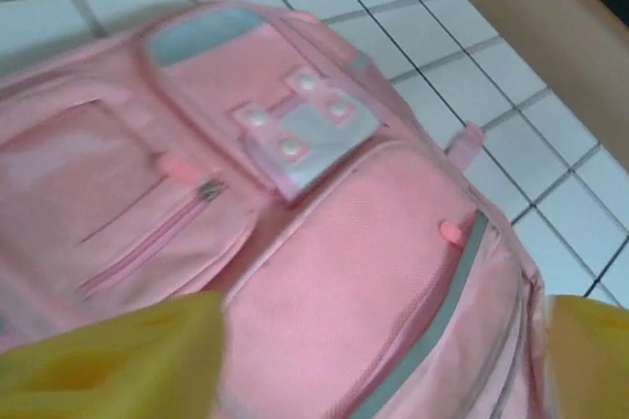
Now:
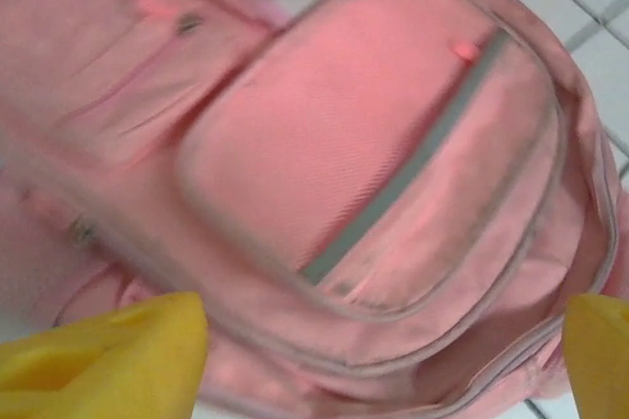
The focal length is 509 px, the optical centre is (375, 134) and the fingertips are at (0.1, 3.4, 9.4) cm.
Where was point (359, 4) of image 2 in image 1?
[362, 183]
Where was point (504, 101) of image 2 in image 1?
[483, 291]
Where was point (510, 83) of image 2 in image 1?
[488, 270]
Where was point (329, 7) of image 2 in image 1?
[337, 185]
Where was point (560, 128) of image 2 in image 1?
[522, 316]
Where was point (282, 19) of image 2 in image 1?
[295, 192]
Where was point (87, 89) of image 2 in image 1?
[109, 250]
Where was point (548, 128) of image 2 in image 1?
[516, 319]
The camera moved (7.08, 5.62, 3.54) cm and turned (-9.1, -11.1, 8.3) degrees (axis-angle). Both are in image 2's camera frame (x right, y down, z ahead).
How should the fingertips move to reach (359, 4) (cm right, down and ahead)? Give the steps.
In image 1: (362, 183)
Lens distortion: small
Corrected for the turn = (362, 183) rotated by (9.1, 11.1, -8.3) degrees = (463, 96)
Parallax in x = 463 - 359 = 104 px
Pixels from centre = 463 - 375 = 88 px
Depth = (focal length · move right - pixels from centre · move ahead) / parallax = (509 · 7.08 - 88 · 3.54) / 104 = (3603.72 - 311.52) / 104 = 3292.2 / 104 = 31.7 cm
Right of the camera = (x - centre x) · depth / focal length = (359 - 375) · 31.7 / 509 = -1.0 cm
Down from the camera = (y - centre y) · depth / focal length = (4 - 134) · 31.7 / 509 = -8.1 cm
From the fingertips = (right, down, depth) - fingertips = (-1.0, -8.1, 31.7) - (0.1, 3.4, 9.4) = (-1.1, -11.5, 22.3) cm
Between the fingers? no
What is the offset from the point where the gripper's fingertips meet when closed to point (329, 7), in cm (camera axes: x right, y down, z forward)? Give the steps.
In image 1: (337, 185)
Lens distortion: small
Corrected for the turn = (337, 185) rotated by (9.1, 11.1, -8.3) degrees = (438, 102)
Parallax in x = 438 - 329 = 109 px
Pixels from centre = 438 - 375 = 63 px
Depth = (focal length · move right - pixels from centre · move ahead) / parallax = (509 · 7.08 - 63 · 3.54) / 109 = (3603.72 - 223.02) / 109 = 3380.7 / 109 = 31.0 cm
Right of the camera = (x - centre x) · depth / focal length = (329 - 375) · 31.0 / 509 = -2.8 cm
Down from the camera = (y - centre y) · depth / focal length = (7 - 134) · 31.0 / 509 = -7.7 cm
From the fingertips = (right, down, depth) - fingertips = (-2.8, -7.7, 31.0) - (0.1, 3.4, 9.4) = (-2.9, -11.1, 21.6) cm
Between the fingers? no
